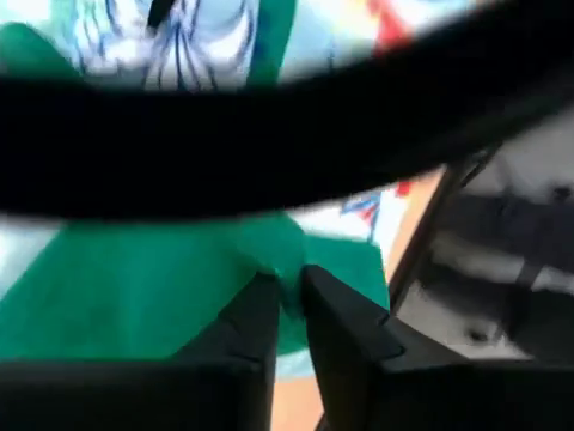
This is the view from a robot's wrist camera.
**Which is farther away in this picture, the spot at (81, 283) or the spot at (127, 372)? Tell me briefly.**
Probably the spot at (81, 283).

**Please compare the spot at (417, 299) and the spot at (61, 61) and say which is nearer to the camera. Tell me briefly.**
The spot at (61, 61), it seems.

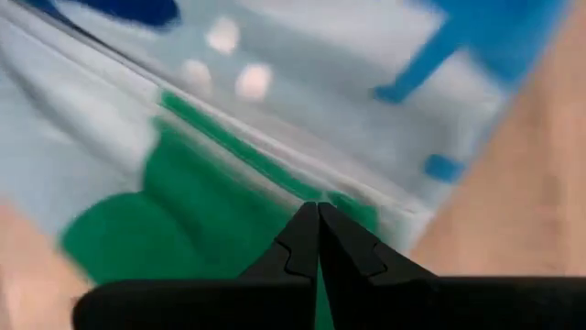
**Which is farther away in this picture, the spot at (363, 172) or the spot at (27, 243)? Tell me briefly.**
Probably the spot at (27, 243).

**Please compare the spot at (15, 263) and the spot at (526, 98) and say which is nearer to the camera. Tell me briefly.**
The spot at (526, 98), it seems.

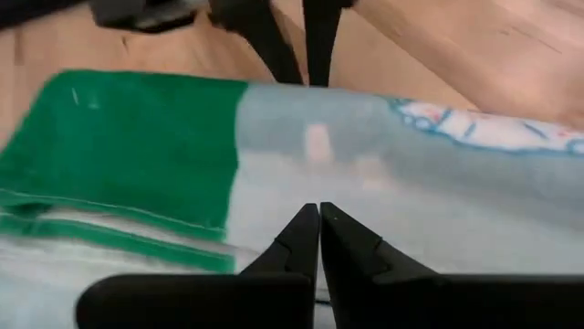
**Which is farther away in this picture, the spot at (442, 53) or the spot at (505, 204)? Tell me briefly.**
Probably the spot at (442, 53).

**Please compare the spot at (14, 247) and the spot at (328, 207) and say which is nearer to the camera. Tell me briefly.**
The spot at (328, 207), it seems.

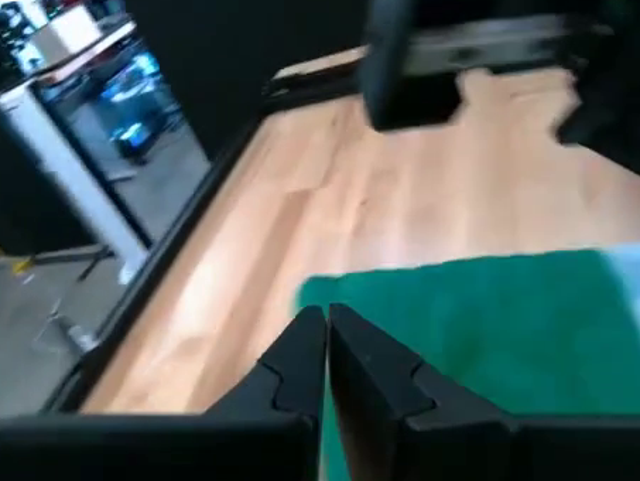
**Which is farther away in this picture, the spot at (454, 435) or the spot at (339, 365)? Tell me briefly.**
Probably the spot at (339, 365).

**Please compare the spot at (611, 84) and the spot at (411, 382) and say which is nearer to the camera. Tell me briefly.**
The spot at (411, 382), it seems.

